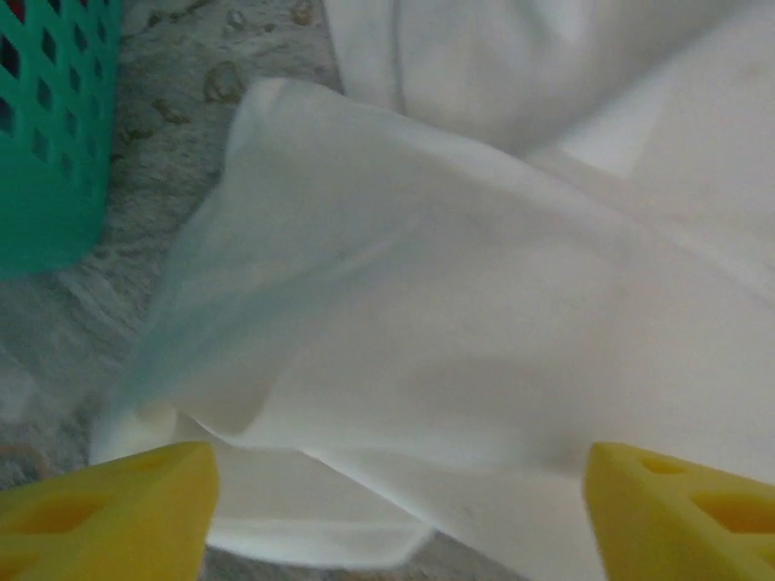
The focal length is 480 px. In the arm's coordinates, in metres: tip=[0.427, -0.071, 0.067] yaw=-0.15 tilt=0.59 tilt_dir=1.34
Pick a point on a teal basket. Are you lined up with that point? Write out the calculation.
Teal basket: at (79, 72)
Spot straight below the gripper: (397, 457)
Offset right in the picture ≈ -0.078 m
Offset up in the picture ≈ 0.091 m
Picture right, in the arm's axes = (cos(yaw), sin(yaw)) = (cos(-0.15), sin(-0.15)) = (0.989, -0.149)
Picture up, in the arm's axes = (-sin(yaw), cos(yaw)) = (0.149, 0.989)
Move = offset right · picture right + offset up · picture up = -0.078 · (0.989, -0.149) + 0.091 · (0.149, 0.989) = (-0.064, 0.102) m
New position = tip + move = (0.427, -0.071) + (-0.064, 0.102) = (0.363, 0.031) m
Distance to move = √((-0.064)² + 0.102²) = 0.120 m
Lined up (within 0.02 m)? 0.120 ≥ 0.02, so no
